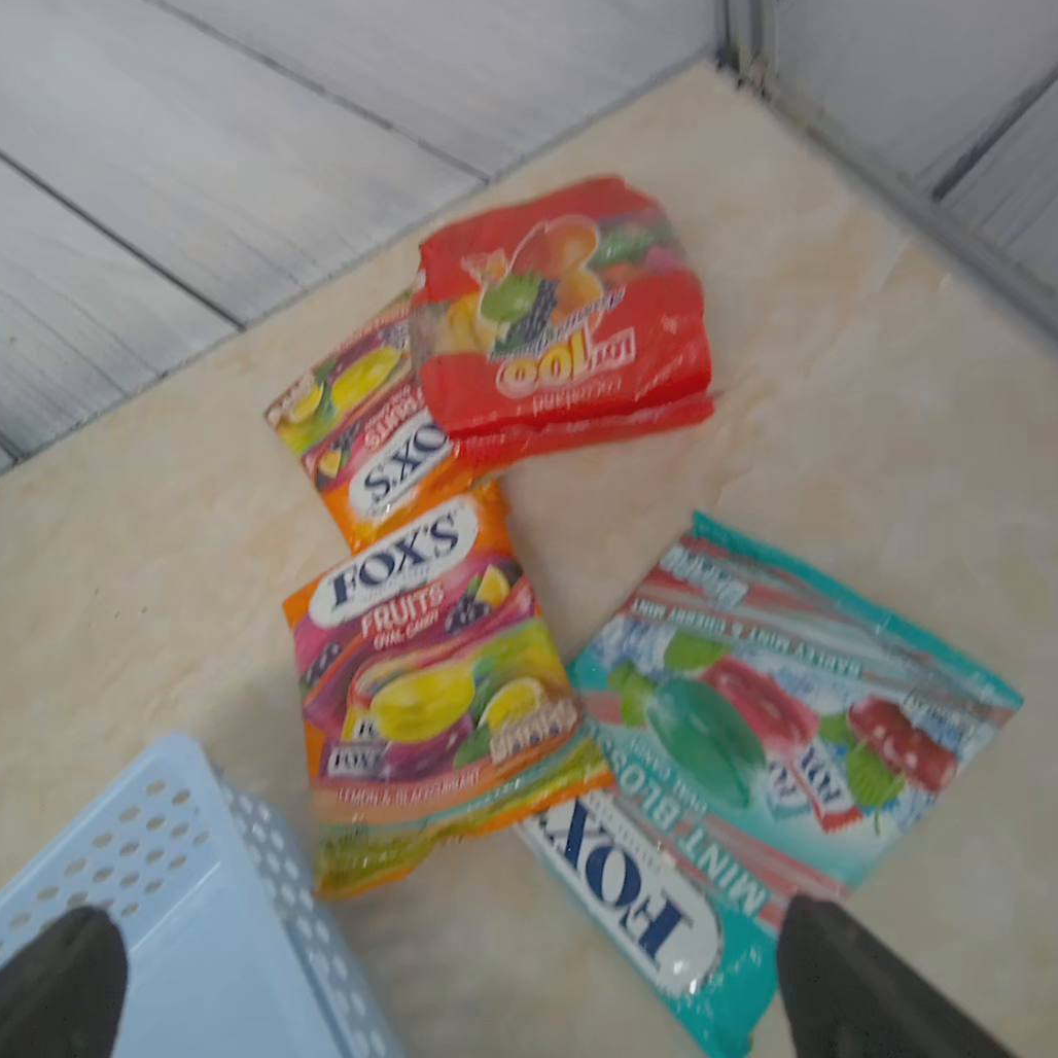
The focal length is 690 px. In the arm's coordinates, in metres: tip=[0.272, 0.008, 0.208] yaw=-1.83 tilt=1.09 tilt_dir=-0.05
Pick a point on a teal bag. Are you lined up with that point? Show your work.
Teal bag: at (709, 719)
Spot straight below the gripper: (659, 980)
Offset right in the image: about 0.032 m
Offset up in the image: about 0.079 m
Image right, in the arm's axes = (cos(yaw), sin(yaw)) = (cos(-1.83), sin(-1.83)) = (-0.256, -0.967)
Image up, in the arm's axes = (-sin(yaw), cos(yaw)) = (0.967, -0.256)
Move = offset right * image right + offset up * image up = 0.032 * (-0.256, -0.967) + 0.079 * (0.967, -0.256) = (0.068, -0.051) m
Target = tip + move = (0.272, 0.008) + (0.068, -0.051) = (0.340, -0.043) m
Length of the move = sqrt(0.068^2 + (-0.051)^2) = 0.085 m
Lined up (within 0.02 m)? 0.085 >= 0.02, so no
